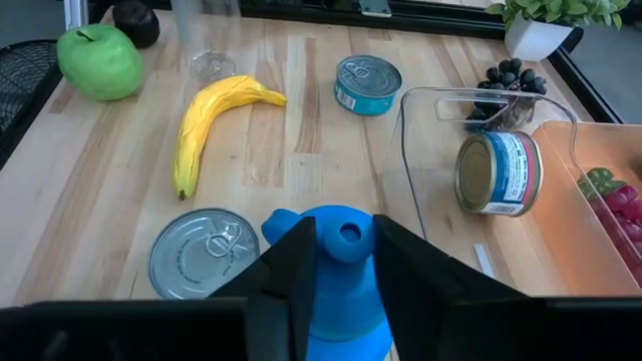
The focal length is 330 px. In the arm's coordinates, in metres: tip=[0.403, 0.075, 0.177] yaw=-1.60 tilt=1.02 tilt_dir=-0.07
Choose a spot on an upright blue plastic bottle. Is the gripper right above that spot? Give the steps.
Upright blue plastic bottle: pixel (336, 292)
Spot straight below the gripper: (351, 233)
Gap right in the image ≈ -0.004 m
Gap up in the image ≈ -0.018 m
Image right, in the arm's axes = (cos(yaw), sin(yaw)) = (cos(-1.60), sin(-1.60)) = (-0.029, -1.000)
Image up, in the arm's axes = (-sin(yaw), cos(yaw)) = (1.000, -0.029)
Move = gap right × image right + gap up × image up = -0.004 × (-0.029, -1.000) + (-0.018) × (1.000, -0.029) = (-0.018, 0.005) m
New position = tip + move = (0.403, 0.075) + (-0.018, 0.005) = (0.385, 0.080) m
Distance to move = √((-0.018)² + 0.005²) = 0.019 m
Lined up (within 0.02 m)? 0.019 < 0.02, so yes
